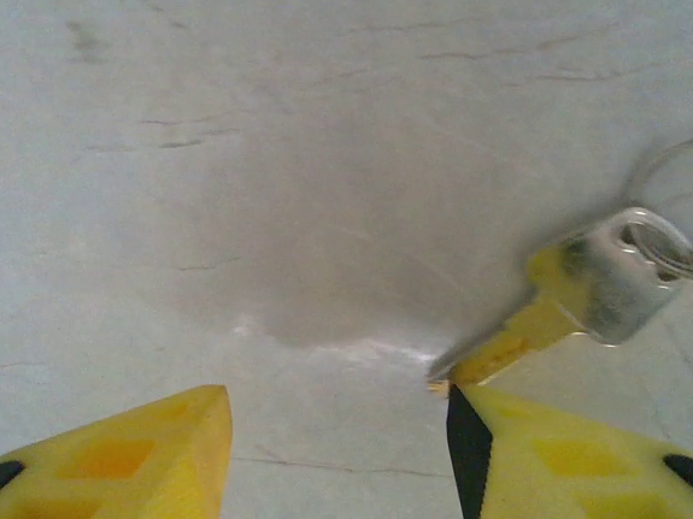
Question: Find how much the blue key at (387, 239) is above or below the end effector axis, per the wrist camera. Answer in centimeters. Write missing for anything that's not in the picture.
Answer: missing

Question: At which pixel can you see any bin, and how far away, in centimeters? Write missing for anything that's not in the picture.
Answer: missing

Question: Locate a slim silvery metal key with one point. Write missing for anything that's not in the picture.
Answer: (573, 295)

